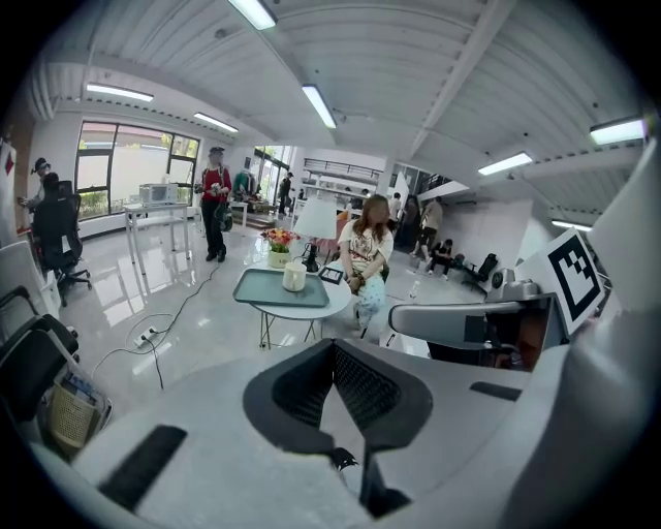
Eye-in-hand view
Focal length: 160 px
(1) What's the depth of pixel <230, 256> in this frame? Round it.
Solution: 220 cm
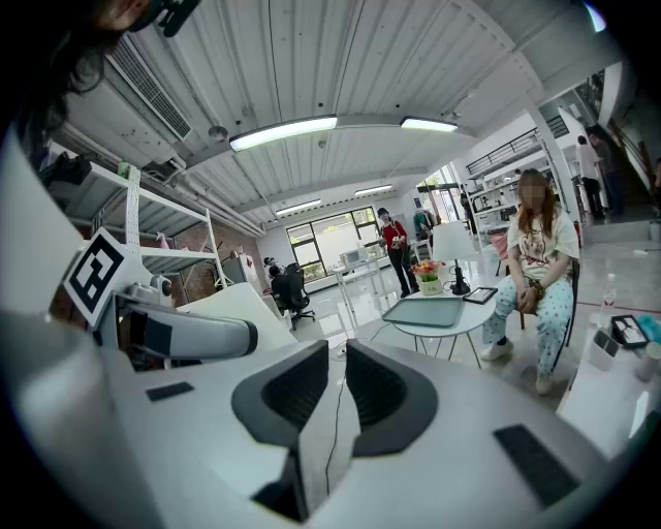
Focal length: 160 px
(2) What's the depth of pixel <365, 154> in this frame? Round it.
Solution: 275 cm
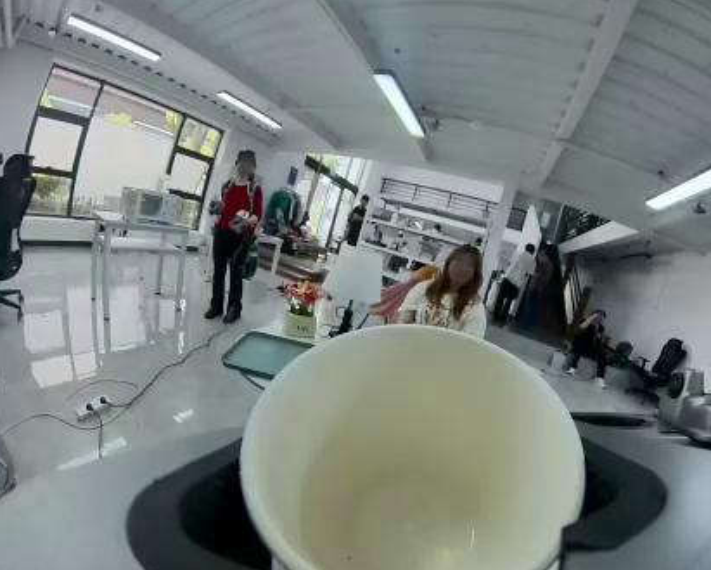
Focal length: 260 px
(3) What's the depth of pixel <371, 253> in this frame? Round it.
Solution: 87 cm
